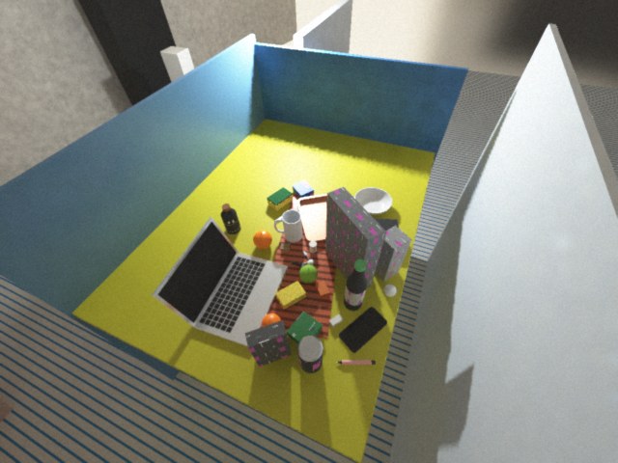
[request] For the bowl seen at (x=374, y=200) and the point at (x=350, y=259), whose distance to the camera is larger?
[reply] The bowl seen at (x=374, y=200).
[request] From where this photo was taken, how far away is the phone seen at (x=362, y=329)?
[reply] 87.7cm.
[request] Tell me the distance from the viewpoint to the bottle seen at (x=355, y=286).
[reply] 81.4cm.
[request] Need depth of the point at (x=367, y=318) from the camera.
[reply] 89.8cm.
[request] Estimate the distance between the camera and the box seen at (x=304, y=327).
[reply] 86.1cm.
